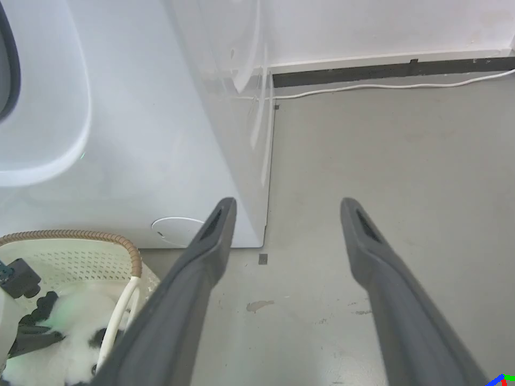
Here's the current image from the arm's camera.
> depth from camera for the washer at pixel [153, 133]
About 261 mm
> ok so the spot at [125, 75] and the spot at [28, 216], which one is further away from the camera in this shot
The spot at [28, 216]
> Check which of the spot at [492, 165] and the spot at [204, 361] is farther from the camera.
The spot at [492, 165]
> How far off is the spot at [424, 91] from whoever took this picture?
About 661 mm
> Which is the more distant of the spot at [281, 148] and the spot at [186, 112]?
The spot at [281, 148]
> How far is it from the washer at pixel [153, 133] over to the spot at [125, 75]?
About 60 mm
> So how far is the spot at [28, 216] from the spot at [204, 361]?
About 360 mm
